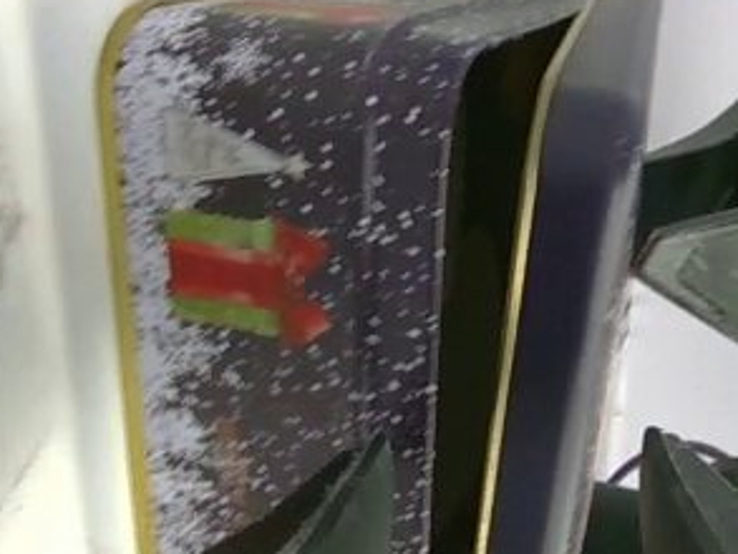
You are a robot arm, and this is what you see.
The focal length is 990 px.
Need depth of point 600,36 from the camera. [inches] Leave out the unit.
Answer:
7
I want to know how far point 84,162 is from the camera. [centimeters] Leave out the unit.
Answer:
16
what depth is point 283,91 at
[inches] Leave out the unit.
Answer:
6
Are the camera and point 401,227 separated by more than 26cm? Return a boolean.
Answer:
False
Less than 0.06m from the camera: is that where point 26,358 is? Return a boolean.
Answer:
False
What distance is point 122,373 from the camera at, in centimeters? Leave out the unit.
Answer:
17
